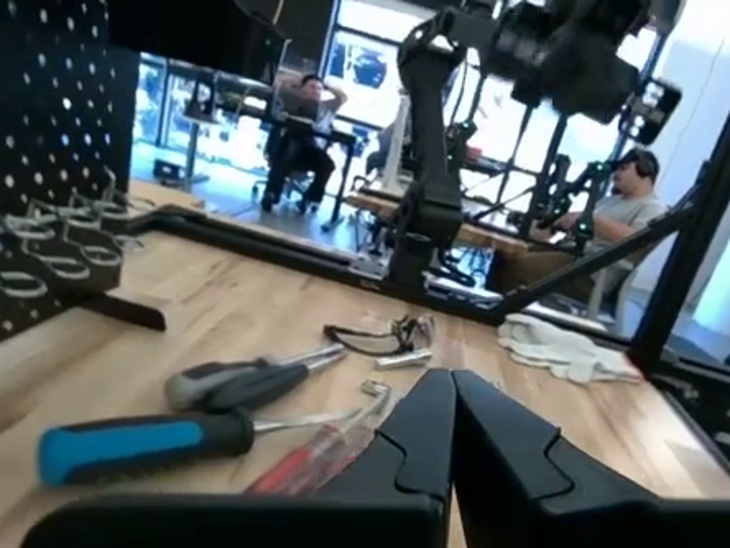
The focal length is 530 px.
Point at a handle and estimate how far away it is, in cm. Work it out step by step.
Location: (92, 451)
Endpoints: (38, 460), (251, 428)
Size in the image = √((251 − 38)² + (460 − 428)²) = 215 px
Actual size ≈ 12.4 cm
Depth = focal length × actual size / size in the image = 530 × 12.4 / 215 = 30.6 cm
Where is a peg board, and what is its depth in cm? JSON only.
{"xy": [2, 88], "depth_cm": 31.3}
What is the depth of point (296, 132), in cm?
393.9
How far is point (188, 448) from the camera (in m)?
0.333
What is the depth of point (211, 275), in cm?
66.9
